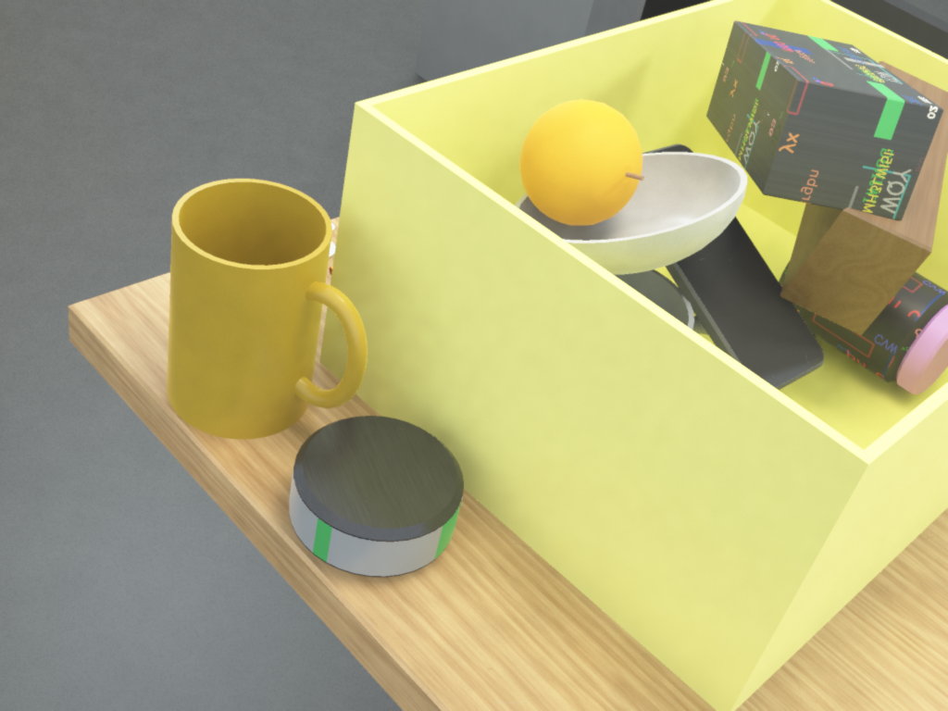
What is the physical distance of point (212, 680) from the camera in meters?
1.348

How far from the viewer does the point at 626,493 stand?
0.552 metres

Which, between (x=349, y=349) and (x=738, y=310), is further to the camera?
(x=738, y=310)

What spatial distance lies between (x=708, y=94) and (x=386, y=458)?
15.75 inches

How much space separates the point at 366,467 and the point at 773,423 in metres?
0.208

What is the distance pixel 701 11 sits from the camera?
0.769 m

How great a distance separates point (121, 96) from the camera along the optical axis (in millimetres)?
2274

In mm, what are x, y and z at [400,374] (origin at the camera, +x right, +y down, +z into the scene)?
(-40, 10, 644)

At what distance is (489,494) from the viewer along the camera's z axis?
2.054ft

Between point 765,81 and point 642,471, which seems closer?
point 642,471

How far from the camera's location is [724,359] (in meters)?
0.485

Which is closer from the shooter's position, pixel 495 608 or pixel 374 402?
pixel 495 608

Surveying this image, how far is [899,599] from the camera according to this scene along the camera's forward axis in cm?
63.8

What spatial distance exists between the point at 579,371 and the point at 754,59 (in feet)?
0.836

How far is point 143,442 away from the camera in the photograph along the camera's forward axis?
1.605 metres

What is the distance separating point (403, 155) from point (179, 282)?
0.127 meters

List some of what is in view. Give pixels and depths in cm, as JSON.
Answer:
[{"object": "bowl", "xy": [657, 208], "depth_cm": 65.0}, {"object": "box", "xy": [820, 121], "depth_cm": 61.5}]

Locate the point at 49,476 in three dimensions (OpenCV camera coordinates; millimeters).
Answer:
(-544, 155, 1531)
